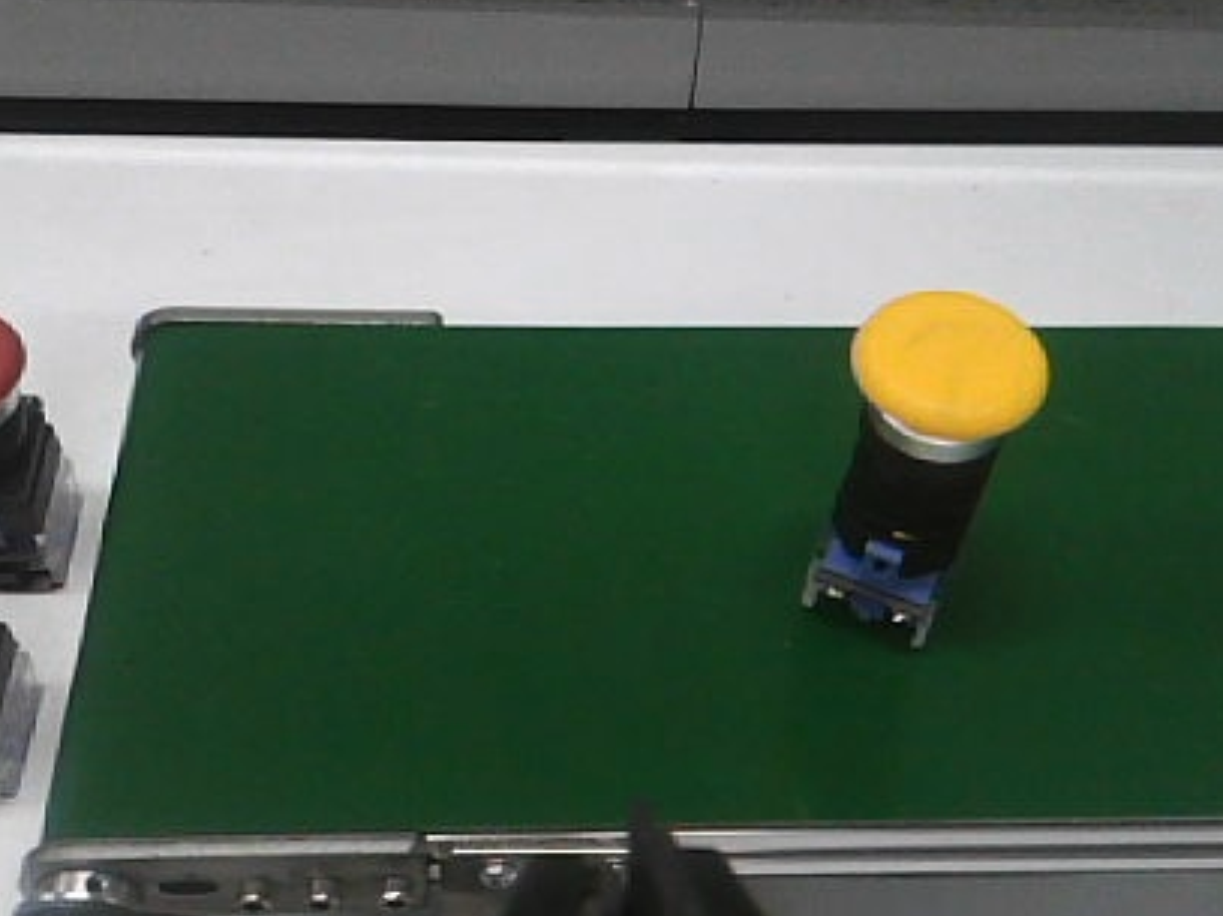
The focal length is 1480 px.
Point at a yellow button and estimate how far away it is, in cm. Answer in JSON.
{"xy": [948, 361], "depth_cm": 28.7}
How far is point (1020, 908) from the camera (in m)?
0.350
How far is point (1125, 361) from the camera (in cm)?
39.9
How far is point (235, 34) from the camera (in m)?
0.513
